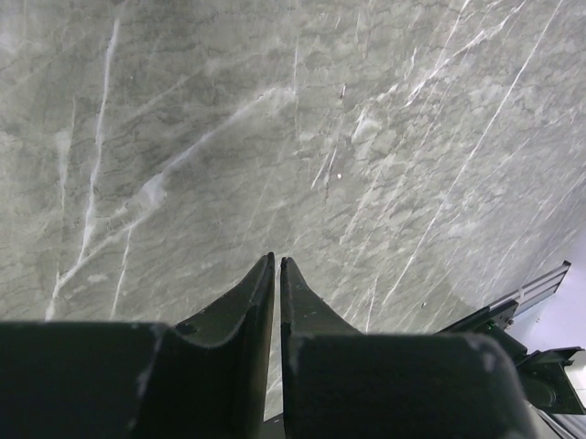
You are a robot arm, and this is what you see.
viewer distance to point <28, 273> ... 16.6 cm.
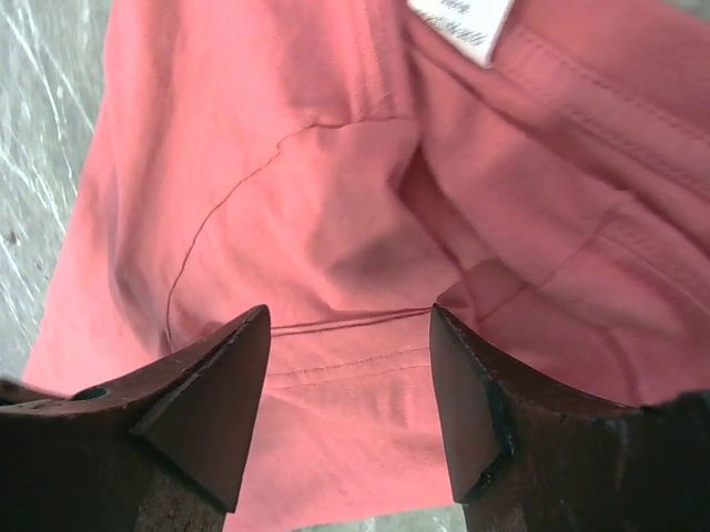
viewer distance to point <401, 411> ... 18.5 cm.
